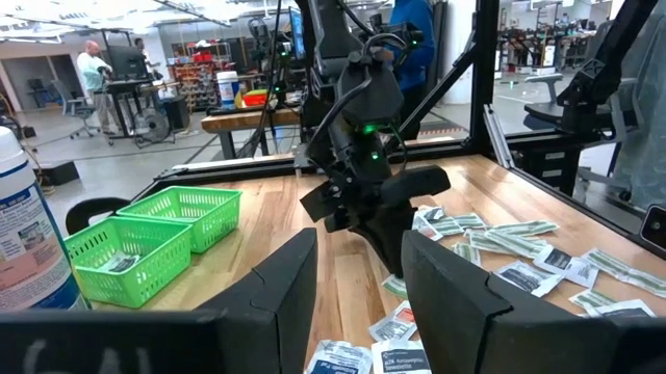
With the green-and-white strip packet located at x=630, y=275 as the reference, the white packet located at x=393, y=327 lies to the left in the picture.
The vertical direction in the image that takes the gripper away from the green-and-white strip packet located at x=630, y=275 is up.
